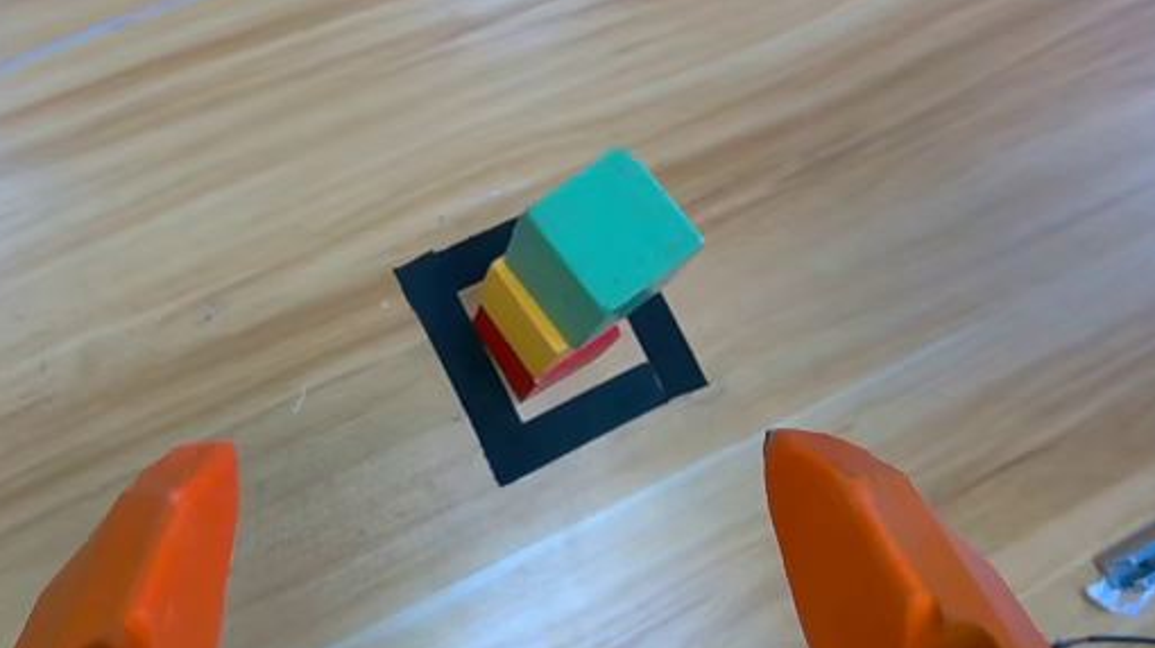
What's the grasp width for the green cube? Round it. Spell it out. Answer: Five centimetres.
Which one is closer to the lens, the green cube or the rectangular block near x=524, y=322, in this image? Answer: The green cube.
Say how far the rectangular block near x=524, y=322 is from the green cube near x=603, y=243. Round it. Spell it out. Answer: Five centimetres.
